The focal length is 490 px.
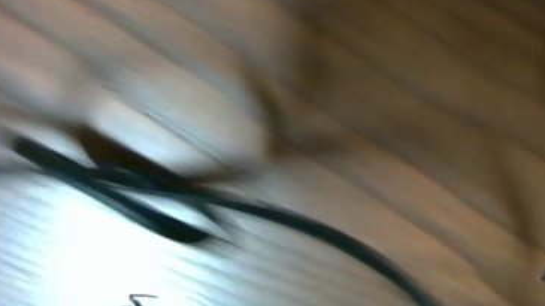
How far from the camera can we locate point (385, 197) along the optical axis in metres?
0.149

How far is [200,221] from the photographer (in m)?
0.154

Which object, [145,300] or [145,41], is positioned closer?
[145,41]

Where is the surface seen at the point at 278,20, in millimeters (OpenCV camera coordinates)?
(2, -37, 138)

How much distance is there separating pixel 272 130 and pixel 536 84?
0.080 metres

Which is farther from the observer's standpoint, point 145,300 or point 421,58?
point 145,300

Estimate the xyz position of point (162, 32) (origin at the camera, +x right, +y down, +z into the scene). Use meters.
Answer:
(-0.030, -0.033, 0.141)

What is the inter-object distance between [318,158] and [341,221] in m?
0.022

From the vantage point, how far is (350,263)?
155mm

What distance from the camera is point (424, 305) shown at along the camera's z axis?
0.158 metres

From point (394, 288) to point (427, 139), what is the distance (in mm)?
52

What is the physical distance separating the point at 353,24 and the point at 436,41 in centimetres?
2.5

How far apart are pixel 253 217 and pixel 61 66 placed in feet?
0.226

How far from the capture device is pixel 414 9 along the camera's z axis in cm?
13.4

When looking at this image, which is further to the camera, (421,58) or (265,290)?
(265,290)

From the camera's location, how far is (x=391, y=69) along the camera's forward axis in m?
0.139

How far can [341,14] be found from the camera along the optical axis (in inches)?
5.36

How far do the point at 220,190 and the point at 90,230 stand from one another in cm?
4.3

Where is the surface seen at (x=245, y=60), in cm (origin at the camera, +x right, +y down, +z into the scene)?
(-0.7, -2.6, 14.1)

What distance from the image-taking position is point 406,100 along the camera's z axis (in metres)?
0.141

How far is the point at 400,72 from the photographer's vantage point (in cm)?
13.9
